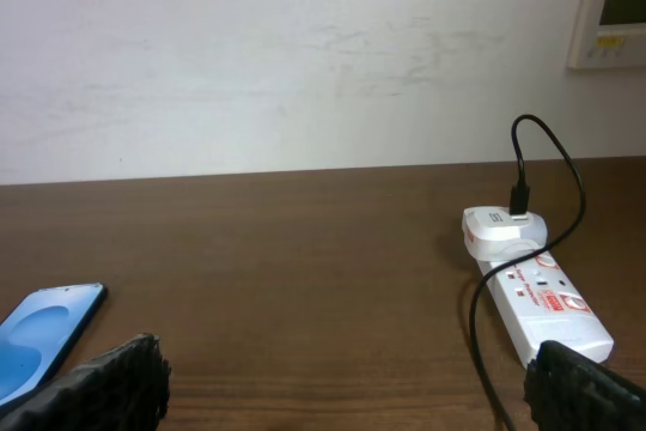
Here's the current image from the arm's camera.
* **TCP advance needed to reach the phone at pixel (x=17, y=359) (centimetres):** 16
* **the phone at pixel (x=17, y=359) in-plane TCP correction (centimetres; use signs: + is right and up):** (-26, -16)
